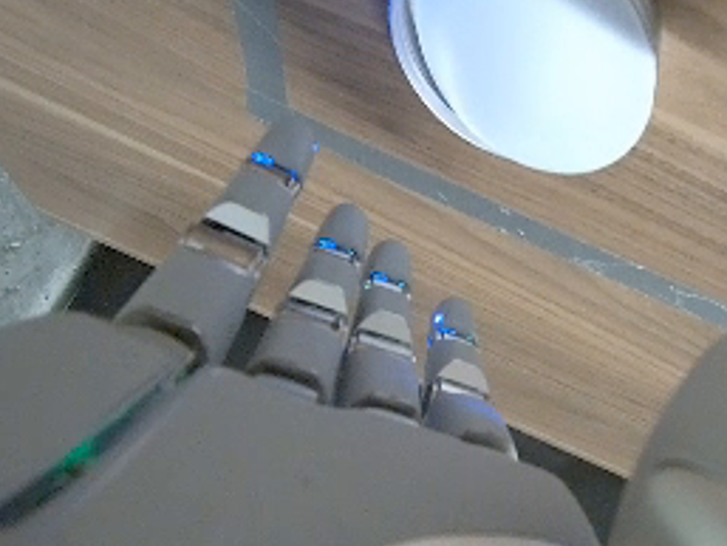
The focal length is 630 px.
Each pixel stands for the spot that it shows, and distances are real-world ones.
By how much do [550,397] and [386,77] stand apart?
0.253 metres

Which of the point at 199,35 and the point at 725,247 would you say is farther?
the point at 199,35

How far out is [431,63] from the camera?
0.200 metres

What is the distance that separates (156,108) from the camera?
339 mm

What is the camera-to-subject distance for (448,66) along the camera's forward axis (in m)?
0.196

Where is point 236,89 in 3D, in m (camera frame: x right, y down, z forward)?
(-0.052, -0.075, 0.294)

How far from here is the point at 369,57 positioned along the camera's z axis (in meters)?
0.236

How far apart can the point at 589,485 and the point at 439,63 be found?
0.461 meters

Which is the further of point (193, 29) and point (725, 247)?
point (193, 29)

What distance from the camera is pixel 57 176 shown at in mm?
467

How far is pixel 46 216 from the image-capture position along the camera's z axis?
571 mm

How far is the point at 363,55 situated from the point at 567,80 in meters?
0.086

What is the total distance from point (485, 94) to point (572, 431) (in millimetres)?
307

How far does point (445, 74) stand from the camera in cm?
20.0

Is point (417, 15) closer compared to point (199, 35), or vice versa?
point (417, 15)

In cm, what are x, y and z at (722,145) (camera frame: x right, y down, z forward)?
(11.8, -3.9, 18.4)

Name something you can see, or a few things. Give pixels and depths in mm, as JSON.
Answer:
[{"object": "lid", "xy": [524, 35], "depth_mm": 175}]

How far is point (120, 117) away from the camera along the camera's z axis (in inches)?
14.34
